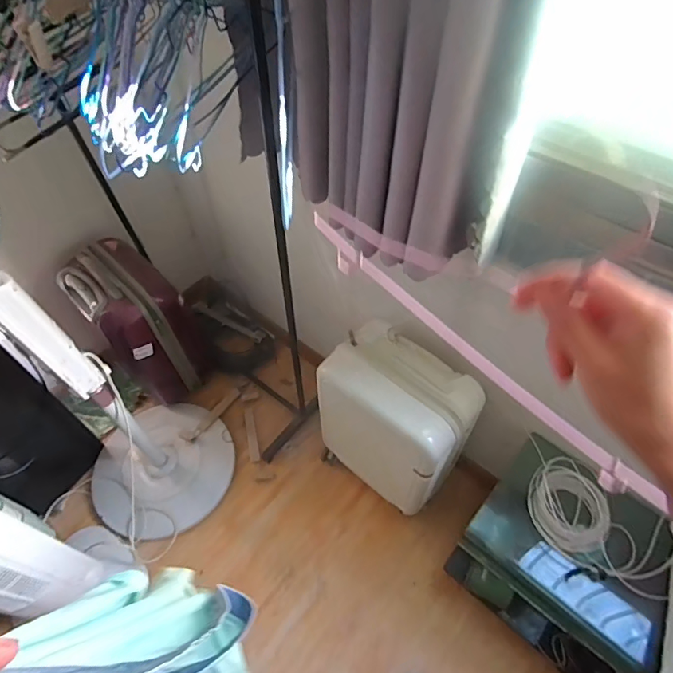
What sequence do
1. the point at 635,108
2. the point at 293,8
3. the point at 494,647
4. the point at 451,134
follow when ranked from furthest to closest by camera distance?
the point at 494,647
the point at 635,108
the point at 293,8
the point at 451,134

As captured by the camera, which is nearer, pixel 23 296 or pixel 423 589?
pixel 23 296

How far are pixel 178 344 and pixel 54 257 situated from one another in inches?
17.42

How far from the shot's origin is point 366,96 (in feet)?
2.05

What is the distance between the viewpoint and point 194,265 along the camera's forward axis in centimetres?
169.5

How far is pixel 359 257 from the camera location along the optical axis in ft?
1.35

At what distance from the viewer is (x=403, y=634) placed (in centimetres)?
116.9

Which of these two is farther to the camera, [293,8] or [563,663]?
[563,663]

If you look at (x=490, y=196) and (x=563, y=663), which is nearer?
(x=490, y=196)

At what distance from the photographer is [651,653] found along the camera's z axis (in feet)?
2.66

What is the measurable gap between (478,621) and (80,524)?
1.11 m

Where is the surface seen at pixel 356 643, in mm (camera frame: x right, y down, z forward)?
(50, 757, 1148)

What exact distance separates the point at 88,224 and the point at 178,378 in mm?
525

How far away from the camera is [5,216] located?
3.964ft

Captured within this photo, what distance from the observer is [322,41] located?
25.41 inches

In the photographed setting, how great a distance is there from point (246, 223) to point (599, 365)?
1.28 m

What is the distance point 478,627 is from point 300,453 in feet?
2.15

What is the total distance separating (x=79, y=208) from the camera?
1346 millimetres

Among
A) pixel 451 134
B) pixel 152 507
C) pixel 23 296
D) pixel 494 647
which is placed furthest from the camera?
pixel 152 507

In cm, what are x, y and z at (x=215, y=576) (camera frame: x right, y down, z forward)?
(-32.5, 64.8, 125.6)

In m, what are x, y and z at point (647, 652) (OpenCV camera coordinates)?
(0.544, 0.552, 0.814)

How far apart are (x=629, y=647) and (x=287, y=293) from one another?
0.92 m

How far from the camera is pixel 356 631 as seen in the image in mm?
1160
